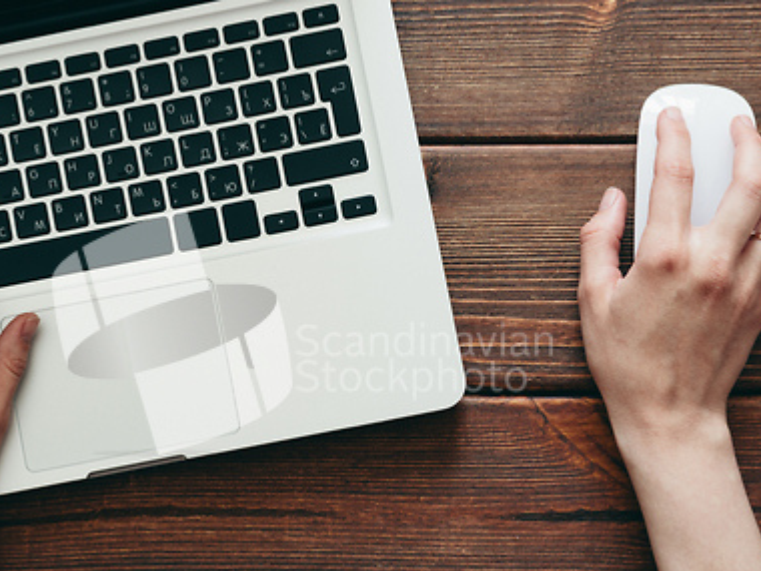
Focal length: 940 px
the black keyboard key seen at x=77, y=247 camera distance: 451 mm
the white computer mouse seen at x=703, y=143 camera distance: 471 mm
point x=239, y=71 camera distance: 454 mm
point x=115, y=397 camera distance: 454 mm
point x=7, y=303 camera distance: 456 mm
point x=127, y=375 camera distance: 453 mm
